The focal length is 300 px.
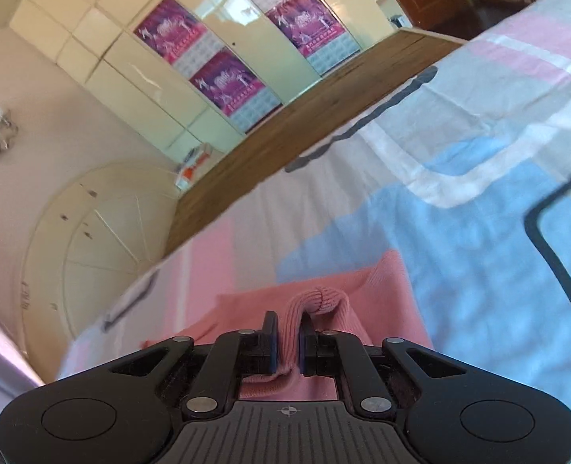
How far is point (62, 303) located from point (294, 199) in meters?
1.25

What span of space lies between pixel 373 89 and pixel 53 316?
5.653ft

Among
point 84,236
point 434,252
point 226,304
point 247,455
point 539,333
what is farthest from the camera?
point 84,236

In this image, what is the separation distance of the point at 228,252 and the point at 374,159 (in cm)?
21.4

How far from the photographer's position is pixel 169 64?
1.90 meters

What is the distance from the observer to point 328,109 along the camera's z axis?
1354 millimetres

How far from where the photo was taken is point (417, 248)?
0.20 m

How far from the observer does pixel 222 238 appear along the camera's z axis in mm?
413

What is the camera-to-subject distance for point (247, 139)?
1.87 metres

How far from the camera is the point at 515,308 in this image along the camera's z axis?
0.416 ft

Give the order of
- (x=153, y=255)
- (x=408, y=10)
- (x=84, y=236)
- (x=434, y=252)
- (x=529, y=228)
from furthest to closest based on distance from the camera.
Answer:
(x=408, y=10) > (x=153, y=255) > (x=84, y=236) > (x=434, y=252) > (x=529, y=228)

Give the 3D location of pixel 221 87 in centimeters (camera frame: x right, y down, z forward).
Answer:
(-50.3, -113.2, 208.8)

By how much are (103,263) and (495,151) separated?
160.9 cm

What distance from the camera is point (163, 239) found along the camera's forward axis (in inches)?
71.14

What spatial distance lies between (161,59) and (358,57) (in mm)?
1457

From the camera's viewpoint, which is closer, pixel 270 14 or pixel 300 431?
pixel 300 431

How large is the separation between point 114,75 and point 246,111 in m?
1.17

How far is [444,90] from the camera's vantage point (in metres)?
0.27

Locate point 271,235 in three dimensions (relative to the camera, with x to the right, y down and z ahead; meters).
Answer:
(-0.015, 0.004, 0.332)

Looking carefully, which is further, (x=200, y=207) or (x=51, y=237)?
(x=200, y=207)

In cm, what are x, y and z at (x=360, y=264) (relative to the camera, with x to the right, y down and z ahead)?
(5.9, 2.6, 22.7)

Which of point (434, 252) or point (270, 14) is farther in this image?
point (270, 14)

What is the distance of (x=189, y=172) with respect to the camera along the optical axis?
2232 millimetres
